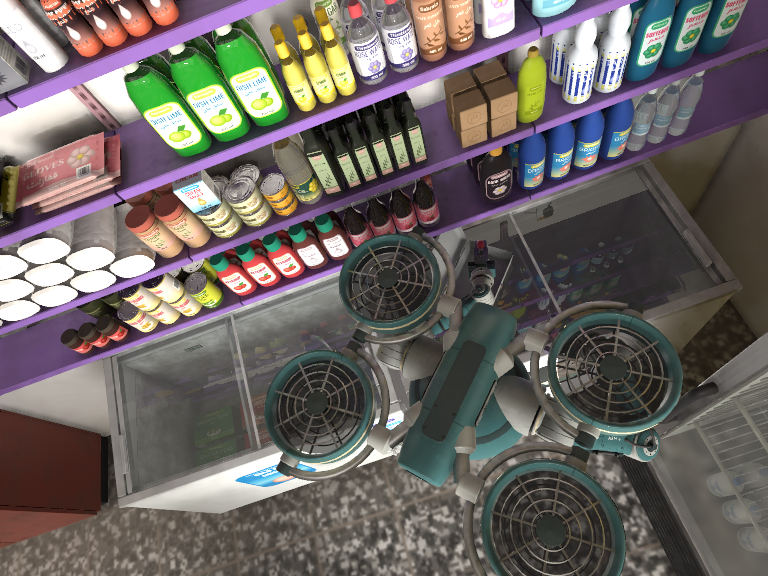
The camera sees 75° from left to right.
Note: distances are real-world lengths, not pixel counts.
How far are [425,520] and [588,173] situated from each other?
5.377ft

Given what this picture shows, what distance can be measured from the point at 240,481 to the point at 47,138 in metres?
1.343

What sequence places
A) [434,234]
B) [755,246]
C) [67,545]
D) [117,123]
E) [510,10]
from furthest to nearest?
[67,545]
[755,246]
[434,234]
[117,123]
[510,10]

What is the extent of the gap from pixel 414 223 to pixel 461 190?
0.204 meters

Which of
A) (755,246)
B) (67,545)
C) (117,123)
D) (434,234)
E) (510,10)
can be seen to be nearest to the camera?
(510,10)

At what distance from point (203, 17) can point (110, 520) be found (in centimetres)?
265.0

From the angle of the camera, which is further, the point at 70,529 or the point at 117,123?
the point at 70,529

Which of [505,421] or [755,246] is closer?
[505,421]

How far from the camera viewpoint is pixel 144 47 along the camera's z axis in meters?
0.835

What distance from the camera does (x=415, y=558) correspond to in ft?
7.193

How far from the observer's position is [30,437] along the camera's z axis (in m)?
2.272

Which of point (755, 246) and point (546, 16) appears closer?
point (546, 16)

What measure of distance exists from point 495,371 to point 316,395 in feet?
1.237

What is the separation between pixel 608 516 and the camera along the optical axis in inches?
34.11

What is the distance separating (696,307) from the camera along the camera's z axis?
5.279ft

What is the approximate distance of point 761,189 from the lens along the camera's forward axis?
1929 millimetres

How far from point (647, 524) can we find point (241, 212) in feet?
6.657

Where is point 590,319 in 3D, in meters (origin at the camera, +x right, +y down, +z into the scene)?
(0.417, 0.064, 1.005)

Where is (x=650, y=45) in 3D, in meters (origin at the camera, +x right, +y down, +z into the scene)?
(0.622, -0.566, 1.163)

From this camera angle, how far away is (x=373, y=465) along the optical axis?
94.69 inches

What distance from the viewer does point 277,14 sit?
3.517 feet

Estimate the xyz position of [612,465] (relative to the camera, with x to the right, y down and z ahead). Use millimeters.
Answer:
(1002, 778, 2183)

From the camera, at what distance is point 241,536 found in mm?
2395
